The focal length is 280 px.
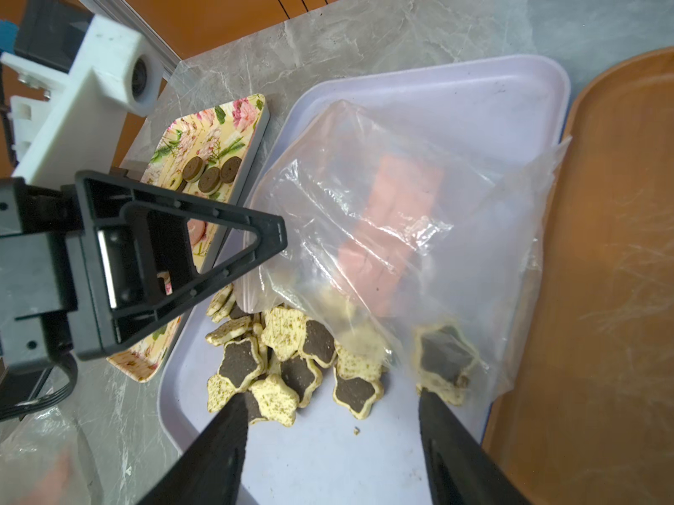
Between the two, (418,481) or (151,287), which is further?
(418,481)

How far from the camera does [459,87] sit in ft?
0.67

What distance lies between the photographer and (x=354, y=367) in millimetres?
152

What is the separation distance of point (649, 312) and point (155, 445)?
12.66 inches

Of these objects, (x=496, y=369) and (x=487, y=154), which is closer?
(x=496, y=369)

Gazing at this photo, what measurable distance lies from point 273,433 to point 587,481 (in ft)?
0.51

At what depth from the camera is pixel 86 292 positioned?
0.10m

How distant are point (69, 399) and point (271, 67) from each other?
0.44 metres

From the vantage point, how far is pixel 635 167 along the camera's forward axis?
0.454 feet

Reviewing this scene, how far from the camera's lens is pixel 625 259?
0.421ft

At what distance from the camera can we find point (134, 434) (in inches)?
9.66

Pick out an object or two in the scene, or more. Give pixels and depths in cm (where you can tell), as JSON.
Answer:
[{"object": "lilac tray", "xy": [485, 82], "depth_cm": 19.6}, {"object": "wooden tray", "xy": [647, 271], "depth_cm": 12.4}, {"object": "ziploc bag", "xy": [402, 205]}, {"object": "star-shaped cookies", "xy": [284, 358], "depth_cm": 17.4}, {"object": "floral tray", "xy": [239, 114], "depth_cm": 34.7}]

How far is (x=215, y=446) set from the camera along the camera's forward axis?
0.07m

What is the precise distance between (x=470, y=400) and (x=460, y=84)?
0.20 metres

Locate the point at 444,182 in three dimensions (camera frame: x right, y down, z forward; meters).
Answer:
(0.069, -0.042, 0.181)

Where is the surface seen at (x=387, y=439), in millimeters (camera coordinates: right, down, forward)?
(26, 91, 150)

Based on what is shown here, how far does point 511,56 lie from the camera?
0.18 meters

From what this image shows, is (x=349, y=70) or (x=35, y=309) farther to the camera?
(x=349, y=70)
